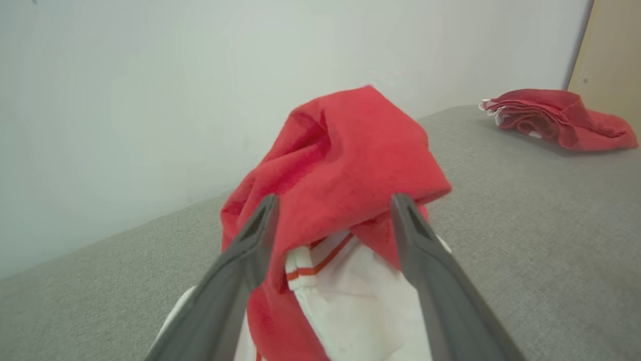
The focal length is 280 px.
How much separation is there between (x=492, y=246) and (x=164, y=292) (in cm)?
26.8

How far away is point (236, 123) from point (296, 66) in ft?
0.475

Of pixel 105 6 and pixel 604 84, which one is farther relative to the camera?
pixel 604 84

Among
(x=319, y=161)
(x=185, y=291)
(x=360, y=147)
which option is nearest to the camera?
(x=360, y=147)

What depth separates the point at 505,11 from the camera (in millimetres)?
706

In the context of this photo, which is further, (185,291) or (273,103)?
(273,103)

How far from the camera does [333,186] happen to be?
0.409 ft

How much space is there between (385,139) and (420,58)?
58.6 cm

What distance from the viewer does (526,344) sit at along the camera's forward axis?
0.159m

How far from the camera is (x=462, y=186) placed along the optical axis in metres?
0.297

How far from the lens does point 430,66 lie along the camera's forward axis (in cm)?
65.1

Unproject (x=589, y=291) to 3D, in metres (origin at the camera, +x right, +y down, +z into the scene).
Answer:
(0.199, 0.081, 0.185)

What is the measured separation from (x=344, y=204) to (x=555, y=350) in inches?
6.68

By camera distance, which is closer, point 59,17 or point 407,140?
point 407,140

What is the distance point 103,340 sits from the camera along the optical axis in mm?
183

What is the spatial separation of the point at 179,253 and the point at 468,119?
476 millimetres

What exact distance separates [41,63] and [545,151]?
2.134 ft

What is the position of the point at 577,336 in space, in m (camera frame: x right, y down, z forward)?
(0.167, 0.101, 0.161)

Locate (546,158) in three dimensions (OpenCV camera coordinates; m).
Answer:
(0.289, -0.029, 0.339)

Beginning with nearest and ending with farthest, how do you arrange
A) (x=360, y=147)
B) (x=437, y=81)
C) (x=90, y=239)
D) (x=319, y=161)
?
1. (x=360, y=147)
2. (x=319, y=161)
3. (x=90, y=239)
4. (x=437, y=81)

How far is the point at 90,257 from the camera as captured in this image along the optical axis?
263 mm

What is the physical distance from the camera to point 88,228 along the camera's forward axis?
43.3 centimetres

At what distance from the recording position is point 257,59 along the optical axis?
0.464m
